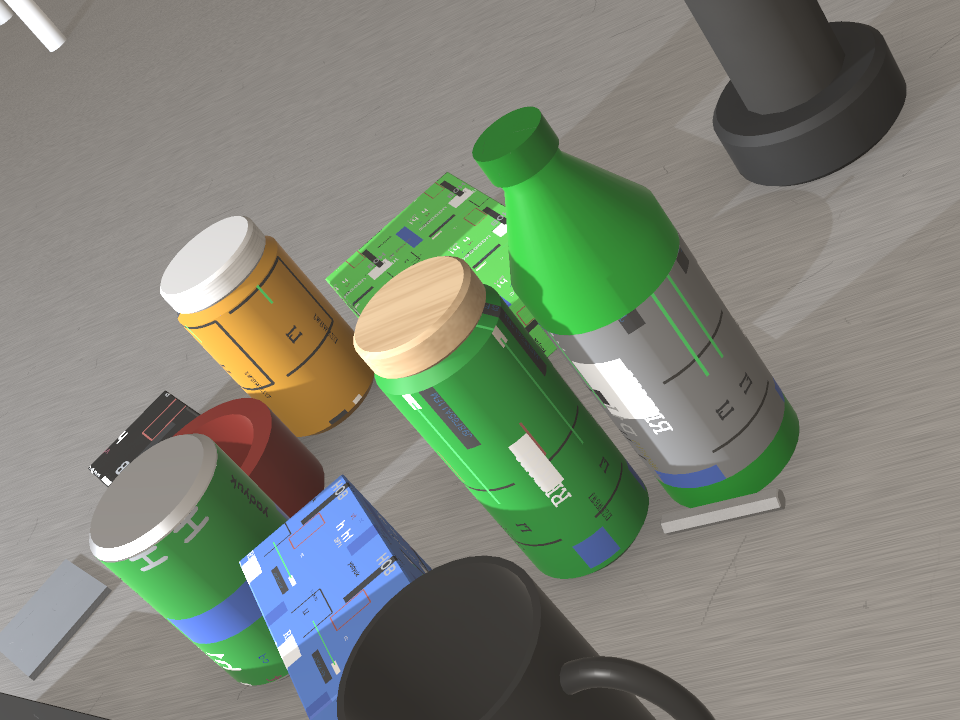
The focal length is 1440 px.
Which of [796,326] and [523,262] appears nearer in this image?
[523,262]

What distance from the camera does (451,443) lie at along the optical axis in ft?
1.872

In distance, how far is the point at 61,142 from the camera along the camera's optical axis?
1.562m

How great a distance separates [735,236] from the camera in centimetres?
73.5

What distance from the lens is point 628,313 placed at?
0.542 m

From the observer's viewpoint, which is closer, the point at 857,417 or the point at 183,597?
the point at 857,417

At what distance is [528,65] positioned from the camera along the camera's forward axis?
102.2 centimetres

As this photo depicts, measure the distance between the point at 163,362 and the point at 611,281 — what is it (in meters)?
0.558

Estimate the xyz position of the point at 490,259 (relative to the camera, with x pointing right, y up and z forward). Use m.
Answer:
(0.006, 0.054, 0.776)

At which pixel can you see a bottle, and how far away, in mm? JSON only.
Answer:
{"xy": [636, 317], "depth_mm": 544}

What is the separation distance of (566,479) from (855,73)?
10.77 inches

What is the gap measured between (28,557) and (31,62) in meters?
1.157

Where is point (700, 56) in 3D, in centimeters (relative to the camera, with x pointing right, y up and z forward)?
(13.6, 18.8, 88.9)

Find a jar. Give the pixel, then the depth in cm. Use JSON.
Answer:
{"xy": [501, 417], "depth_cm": 56.2}

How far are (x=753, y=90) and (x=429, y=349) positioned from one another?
273 millimetres

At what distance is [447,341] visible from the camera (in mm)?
543

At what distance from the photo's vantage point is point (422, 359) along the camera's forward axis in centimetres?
54.5

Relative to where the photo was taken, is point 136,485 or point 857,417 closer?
point 857,417

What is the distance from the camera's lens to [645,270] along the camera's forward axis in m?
0.538
